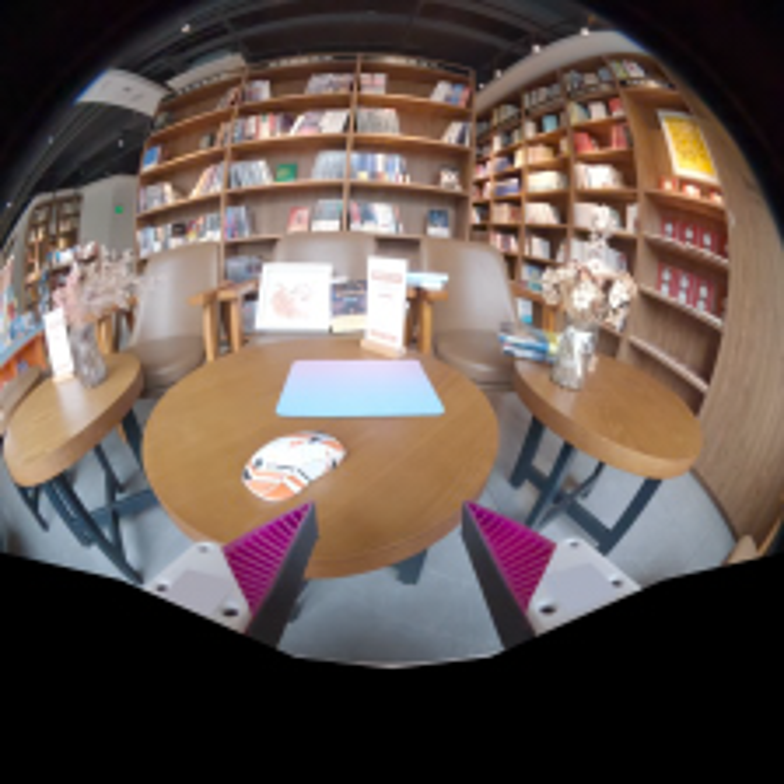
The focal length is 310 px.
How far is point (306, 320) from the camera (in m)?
1.095
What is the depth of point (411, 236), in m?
1.931
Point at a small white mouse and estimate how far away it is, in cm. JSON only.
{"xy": [295, 460], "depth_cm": 31.8}
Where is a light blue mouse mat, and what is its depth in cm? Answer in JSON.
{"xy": [365, 390], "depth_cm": 51.6}
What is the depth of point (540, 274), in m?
2.744
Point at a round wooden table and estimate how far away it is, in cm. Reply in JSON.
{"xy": [404, 456], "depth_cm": 37.5}
